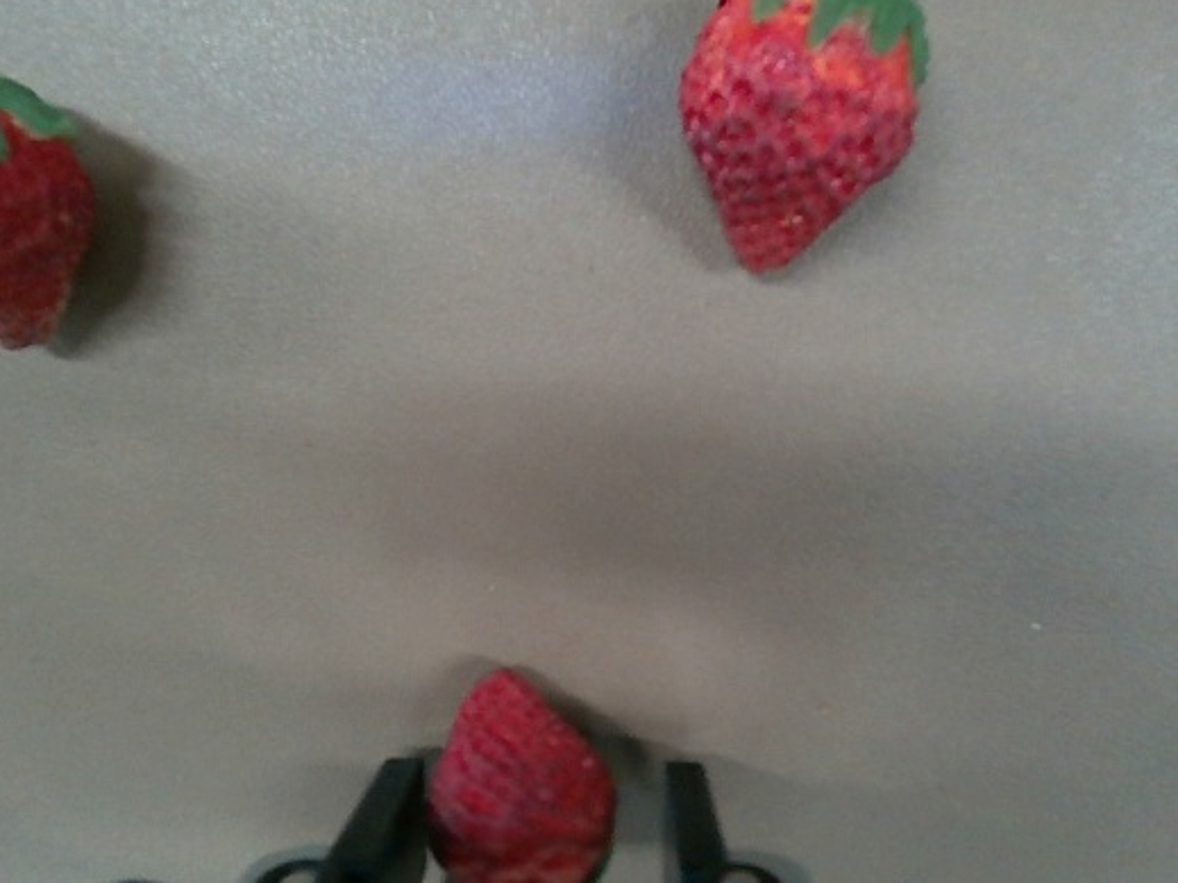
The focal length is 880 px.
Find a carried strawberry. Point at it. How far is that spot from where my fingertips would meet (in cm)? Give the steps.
Where the fingertips would meet: at (549, 811), depth ~ 16.4 cm
Carried strawberry: at (523, 793), depth ~ 13.5 cm
Ahead = object depth - fingertip depth = 13.5 - 16.4 = -2.9 cm
Right of the fingertips ~ -0.2 cm
Down from the fingertips ~ -1.3 cm
Straight-line distance = sqrt(ahead**2 + right**2 + down**2) = sqrt((-2.9)**2 + (-0.2)**2 + (-1.3)**2) = 3.2 cm
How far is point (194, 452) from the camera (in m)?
0.142
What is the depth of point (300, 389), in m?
0.139
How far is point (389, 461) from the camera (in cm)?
14.2
